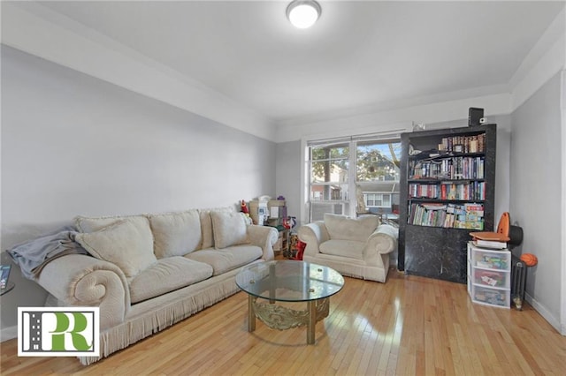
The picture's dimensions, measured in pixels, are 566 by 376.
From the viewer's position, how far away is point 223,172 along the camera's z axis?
12.5 ft

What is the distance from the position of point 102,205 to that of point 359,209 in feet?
12.3

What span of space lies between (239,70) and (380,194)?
3.00 m

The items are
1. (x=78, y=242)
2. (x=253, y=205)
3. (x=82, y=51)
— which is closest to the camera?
(x=78, y=242)

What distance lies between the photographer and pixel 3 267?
5.21 ft

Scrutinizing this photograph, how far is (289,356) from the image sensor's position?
5.47ft

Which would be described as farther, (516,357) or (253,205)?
(253,205)

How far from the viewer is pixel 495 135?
295 centimetres

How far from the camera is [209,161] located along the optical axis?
3.57 meters

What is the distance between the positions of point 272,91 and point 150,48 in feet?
5.27

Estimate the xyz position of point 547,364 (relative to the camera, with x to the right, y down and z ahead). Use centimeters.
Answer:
(183, 122, 163)

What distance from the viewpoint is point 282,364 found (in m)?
1.58

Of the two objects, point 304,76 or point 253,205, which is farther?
point 253,205

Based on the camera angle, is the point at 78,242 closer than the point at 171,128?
Yes

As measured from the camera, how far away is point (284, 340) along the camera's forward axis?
185cm

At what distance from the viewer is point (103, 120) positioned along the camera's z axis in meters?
2.40

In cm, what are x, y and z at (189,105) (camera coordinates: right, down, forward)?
(-128, -114, 325)

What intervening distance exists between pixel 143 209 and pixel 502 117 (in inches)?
191

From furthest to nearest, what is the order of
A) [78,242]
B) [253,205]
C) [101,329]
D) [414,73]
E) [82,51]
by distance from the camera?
[253,205], [414,73], [82,51], [78,242], [101,329]

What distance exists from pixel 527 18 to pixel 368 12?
1.35m

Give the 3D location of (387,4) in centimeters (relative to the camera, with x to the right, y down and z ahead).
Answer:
(82, -144, 185)

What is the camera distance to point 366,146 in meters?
4.26

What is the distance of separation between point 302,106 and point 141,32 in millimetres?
2513
